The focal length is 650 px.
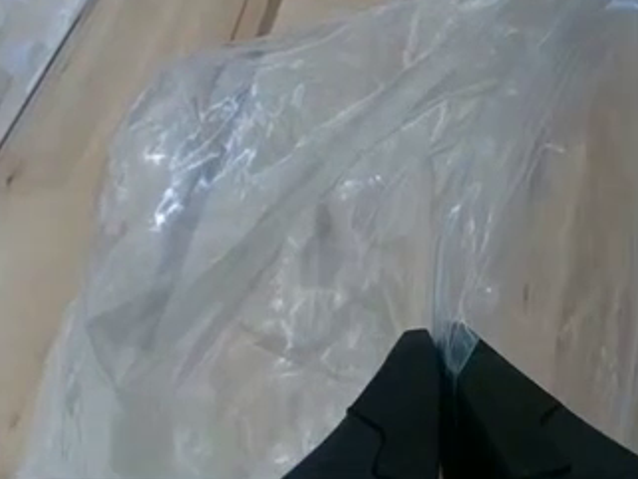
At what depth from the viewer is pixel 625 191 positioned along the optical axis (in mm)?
195

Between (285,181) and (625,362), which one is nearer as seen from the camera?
(625,362)

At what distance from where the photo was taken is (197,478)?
7.96 inches

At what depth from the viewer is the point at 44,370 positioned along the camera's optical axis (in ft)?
0.786

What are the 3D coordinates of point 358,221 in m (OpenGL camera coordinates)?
(0.014, 0.006, -0.222)

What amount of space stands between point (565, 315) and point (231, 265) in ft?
0.377

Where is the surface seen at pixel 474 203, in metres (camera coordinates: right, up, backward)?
(0.051, 0.012, -0.210)

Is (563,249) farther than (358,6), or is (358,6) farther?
(358,6)

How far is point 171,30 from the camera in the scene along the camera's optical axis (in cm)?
30.0

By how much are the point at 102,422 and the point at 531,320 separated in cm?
14.6

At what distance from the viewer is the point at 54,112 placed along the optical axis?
0.988 feet

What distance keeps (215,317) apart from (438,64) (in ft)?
0.405

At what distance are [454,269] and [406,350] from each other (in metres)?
0.115

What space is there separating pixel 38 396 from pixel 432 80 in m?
0.183

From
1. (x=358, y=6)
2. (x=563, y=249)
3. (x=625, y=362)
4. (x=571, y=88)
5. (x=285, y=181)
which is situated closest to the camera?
(x=625, y=362)

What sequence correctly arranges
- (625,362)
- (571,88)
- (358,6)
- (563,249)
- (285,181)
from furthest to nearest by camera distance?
1. (358,6)
2. (285,181)
3. (571,88)
4. (563,249)
5. (625,362)

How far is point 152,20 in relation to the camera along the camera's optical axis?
0.307 metres

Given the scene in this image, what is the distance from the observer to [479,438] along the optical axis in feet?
0.227

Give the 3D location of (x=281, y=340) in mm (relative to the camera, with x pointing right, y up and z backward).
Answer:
(-12, -33, -213)

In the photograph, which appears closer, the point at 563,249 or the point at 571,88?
the point at 563,249

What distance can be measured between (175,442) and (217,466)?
0.017 metres

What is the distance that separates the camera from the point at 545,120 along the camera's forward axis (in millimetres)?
216

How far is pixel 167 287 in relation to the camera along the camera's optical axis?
238mm
